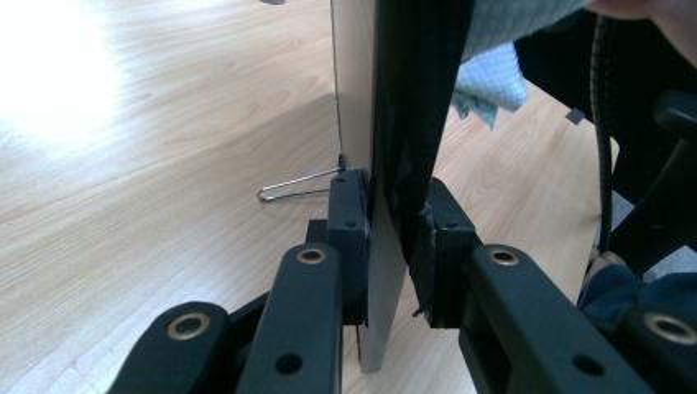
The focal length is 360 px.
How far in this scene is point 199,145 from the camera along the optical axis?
0.998 feet

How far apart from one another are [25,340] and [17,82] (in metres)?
0.216

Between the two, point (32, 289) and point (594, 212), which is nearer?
point (32, 289)

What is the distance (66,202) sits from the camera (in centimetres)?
24.2

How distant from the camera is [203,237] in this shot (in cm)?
25.7

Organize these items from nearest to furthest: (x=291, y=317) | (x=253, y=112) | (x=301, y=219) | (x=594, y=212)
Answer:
(x=291, y=317) → (x=301, y=219) → (x=253, y=112) → (x=594, y=212)

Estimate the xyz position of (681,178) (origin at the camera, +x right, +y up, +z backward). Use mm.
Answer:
(384, 22, -409)

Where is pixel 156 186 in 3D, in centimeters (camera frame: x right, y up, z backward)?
(-14.6, 0.9, -27.0)

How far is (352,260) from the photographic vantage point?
3.23 inches

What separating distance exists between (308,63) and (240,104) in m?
0.117

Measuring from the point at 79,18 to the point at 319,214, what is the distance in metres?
0.316

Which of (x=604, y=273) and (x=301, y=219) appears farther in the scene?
(x=604, y=273)

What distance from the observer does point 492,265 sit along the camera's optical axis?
71 mm

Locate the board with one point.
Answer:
(387, 123)

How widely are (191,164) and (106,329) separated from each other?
5.29 inches

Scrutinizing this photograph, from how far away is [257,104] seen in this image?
356 millimetres

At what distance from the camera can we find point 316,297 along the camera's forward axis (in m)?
0.063

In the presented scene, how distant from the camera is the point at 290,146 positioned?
0.335m
